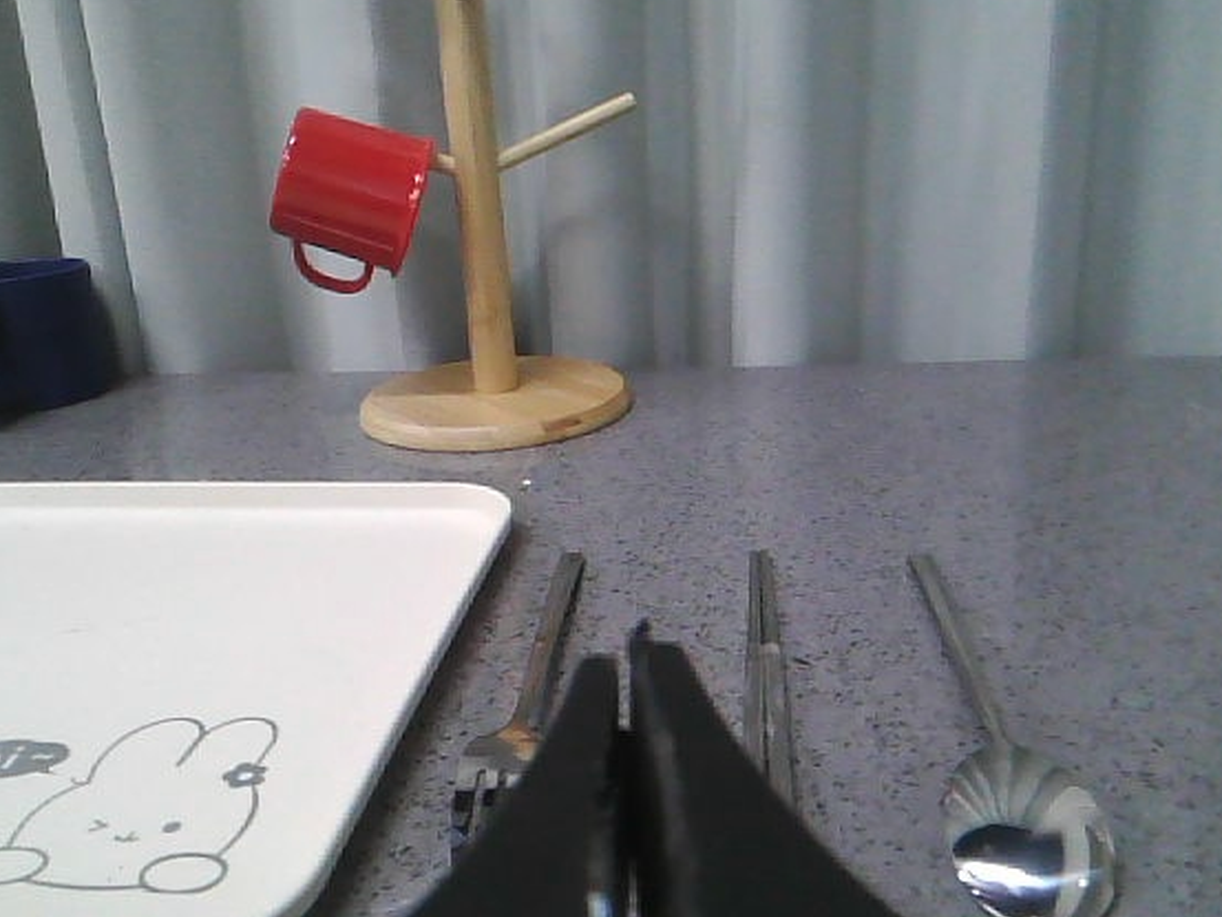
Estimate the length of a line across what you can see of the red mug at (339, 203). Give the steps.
Actual size ~ 6.6 cm
Edges: (276, 187), (413, 223)
Size in pixels = sqrt((413 - 276)**2 + (223 - 187)**2) = 142 px
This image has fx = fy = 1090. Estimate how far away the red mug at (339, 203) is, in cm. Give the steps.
Distance = focal length * actual size / size in pixels = 1090 * 6.6 / 142 = 50.7 cm
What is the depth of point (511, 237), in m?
0.671
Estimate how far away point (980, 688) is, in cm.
31.9
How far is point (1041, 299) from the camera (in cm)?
64.5
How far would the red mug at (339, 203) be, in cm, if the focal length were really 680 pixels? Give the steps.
Distance = focal length * actual size / size in pixels = 680 * 6.6 / 142 = 31.6 cm
